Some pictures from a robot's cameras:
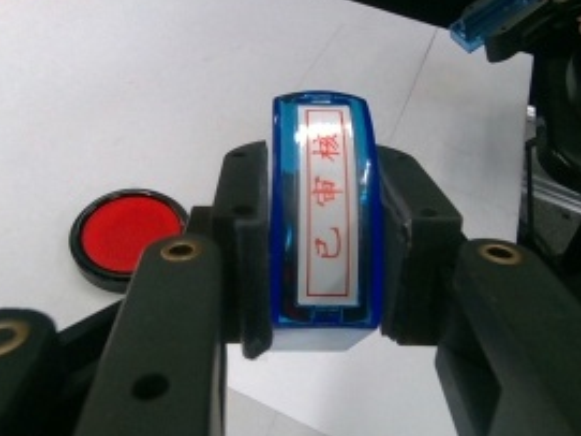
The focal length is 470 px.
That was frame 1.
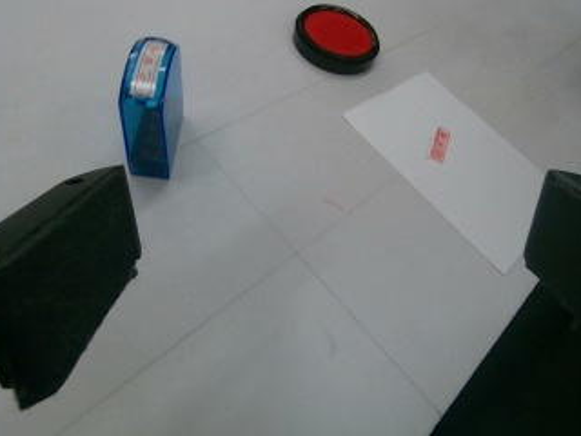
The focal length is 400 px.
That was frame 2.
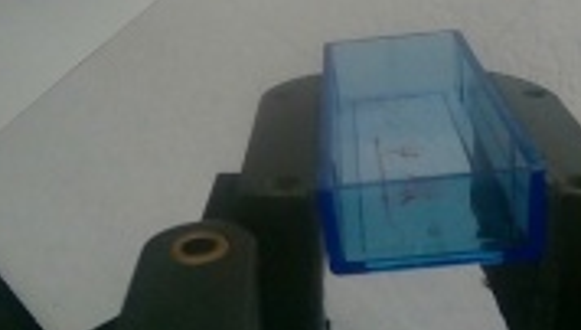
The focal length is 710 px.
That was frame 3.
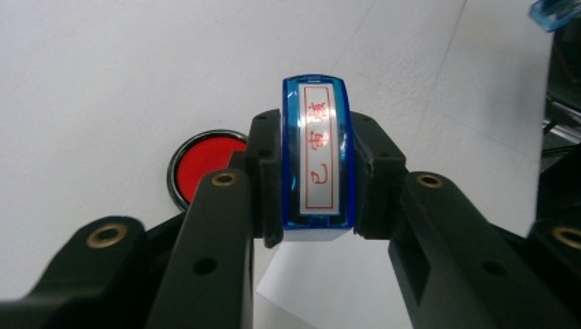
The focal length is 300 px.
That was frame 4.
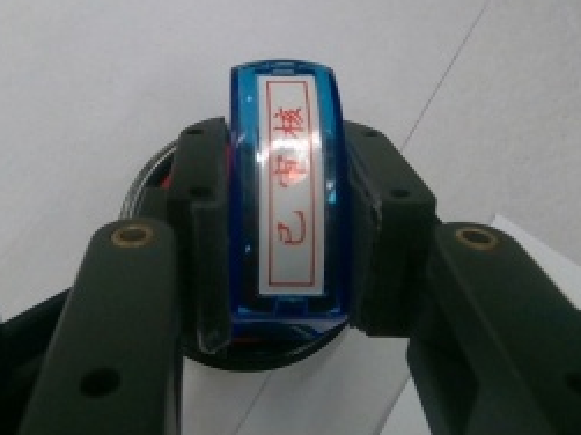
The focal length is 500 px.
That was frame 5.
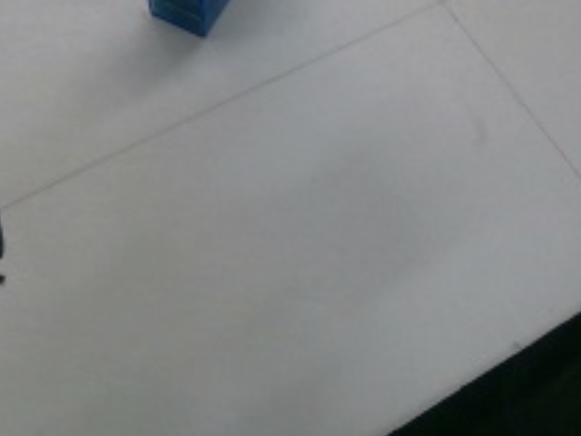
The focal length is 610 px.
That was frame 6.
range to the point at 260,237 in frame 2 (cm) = 21.4
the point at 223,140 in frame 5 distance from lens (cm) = 10.5
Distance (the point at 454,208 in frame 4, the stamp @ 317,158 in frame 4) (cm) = 4.2
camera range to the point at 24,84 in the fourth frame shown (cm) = 22.3
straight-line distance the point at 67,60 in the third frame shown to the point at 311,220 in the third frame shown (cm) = 18.6
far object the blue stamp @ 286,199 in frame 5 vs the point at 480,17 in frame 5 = point at 480,17 in frame 5
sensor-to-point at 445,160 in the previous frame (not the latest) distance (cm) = 16.5
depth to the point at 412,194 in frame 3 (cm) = 7.9
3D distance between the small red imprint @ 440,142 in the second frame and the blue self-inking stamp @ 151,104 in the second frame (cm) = 20.2
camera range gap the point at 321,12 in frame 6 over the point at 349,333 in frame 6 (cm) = 3.4
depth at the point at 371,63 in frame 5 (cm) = 17.1
